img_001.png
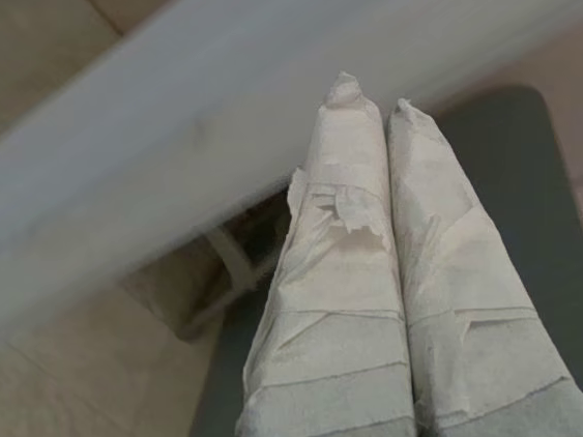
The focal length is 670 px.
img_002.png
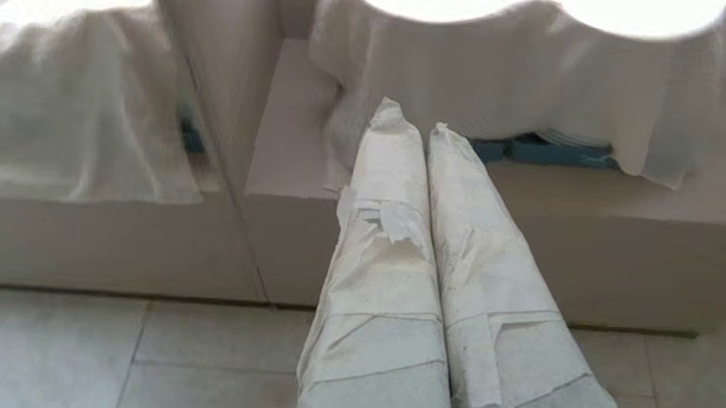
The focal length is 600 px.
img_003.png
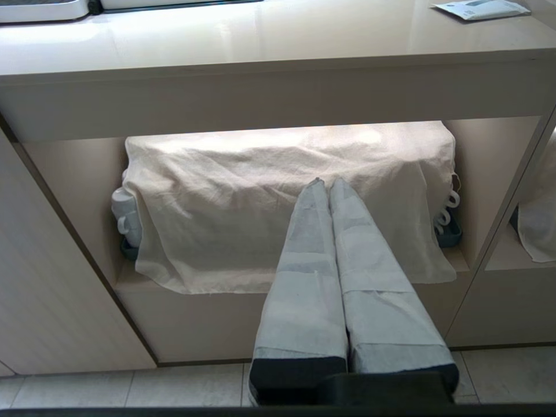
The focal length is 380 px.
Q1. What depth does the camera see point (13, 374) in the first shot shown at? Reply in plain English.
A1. The distance from the camera to point (13, 374) in the first shot shown comes out to 1.48 m.

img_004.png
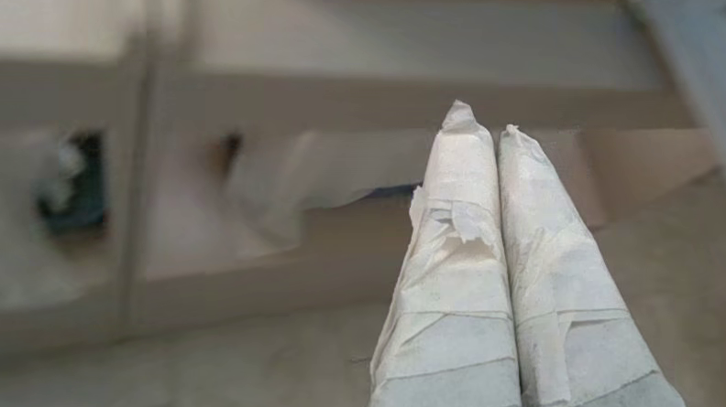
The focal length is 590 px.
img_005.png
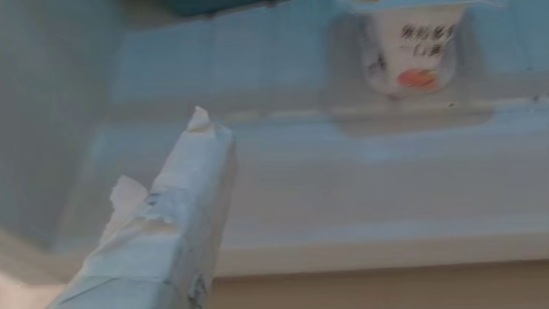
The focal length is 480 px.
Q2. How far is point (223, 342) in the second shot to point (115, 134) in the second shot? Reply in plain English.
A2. The distance from point (223, 342) in the second shot to point (115, 134) in the second shot is 0.50 m.

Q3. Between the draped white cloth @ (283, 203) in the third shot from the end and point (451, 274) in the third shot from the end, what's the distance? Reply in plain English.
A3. The actual distance between the draped white cloth @ (283, 203) in the third shot from the end and point (451, 274) in the third shot from the end is close to 0.41 m.

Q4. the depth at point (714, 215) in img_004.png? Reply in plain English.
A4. Point (714, 215) in img_004.png has a depth from the camera of 1.91 m.

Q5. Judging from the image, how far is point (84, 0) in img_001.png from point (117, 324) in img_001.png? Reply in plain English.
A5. The straight-line distance between point (84, 0) in img_001.png and point (117, 324) in img_001.png is 1.20 m.

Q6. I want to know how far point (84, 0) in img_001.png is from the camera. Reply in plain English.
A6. The distance from the camera to point (84, 0) in img_001.png comes out to 2.33 m.

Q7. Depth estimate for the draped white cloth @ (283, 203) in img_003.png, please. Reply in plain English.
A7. The draped white cloth @ (283, 203) in img_003.png is at a depth of 0.81 m.

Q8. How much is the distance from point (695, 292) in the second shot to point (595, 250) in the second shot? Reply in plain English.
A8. The distance from point (695, 292) in the second shot to point (595, 250) in the second shot is 0.24 m.

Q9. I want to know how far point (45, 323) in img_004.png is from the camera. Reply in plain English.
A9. In camera coordinates, point (45, 323) in img_004.png has a depth of 0.87 m.

